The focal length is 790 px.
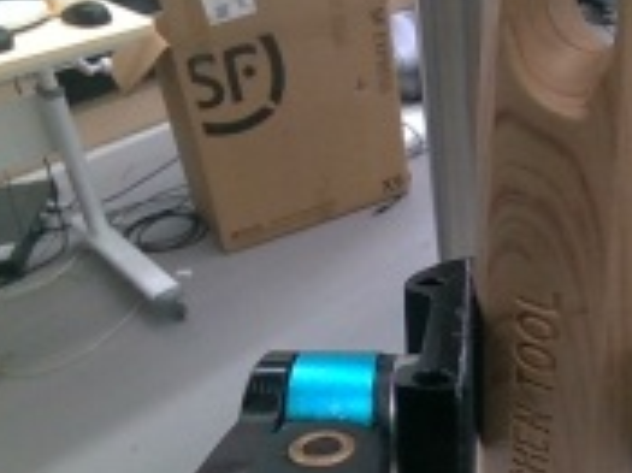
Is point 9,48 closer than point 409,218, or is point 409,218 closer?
point 9,48

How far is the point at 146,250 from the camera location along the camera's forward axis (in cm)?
211.0

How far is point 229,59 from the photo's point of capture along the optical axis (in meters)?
1.837

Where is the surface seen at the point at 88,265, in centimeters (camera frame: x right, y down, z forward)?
(-54.1, 7.6, 208.7)

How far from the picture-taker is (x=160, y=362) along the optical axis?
1710 millimetres

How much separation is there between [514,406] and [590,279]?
0.75 inches

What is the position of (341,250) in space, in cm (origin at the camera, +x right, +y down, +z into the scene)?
(7.0, 3.7, 198.0)

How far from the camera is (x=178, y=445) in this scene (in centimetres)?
148.2

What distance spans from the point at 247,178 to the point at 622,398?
191.4 centimetres

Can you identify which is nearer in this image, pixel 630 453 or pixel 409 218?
pixel 630 453

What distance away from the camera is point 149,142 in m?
2.713

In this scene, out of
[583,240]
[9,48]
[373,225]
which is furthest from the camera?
[373,225]

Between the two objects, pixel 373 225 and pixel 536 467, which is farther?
pixel 373 225

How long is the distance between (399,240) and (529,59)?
1.919m

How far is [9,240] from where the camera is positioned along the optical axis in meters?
2.161

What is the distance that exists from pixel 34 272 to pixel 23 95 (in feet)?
1.475

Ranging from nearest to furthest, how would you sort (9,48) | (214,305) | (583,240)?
(583,240), (9,48), (214,305)

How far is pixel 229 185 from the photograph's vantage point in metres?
1.974

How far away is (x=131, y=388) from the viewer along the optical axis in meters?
1.650

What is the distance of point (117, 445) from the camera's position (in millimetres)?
1514

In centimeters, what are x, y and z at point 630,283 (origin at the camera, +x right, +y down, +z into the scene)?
(3.3, 0.5, 7.9)

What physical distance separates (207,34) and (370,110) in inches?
17.57

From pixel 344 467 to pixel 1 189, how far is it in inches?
98.95
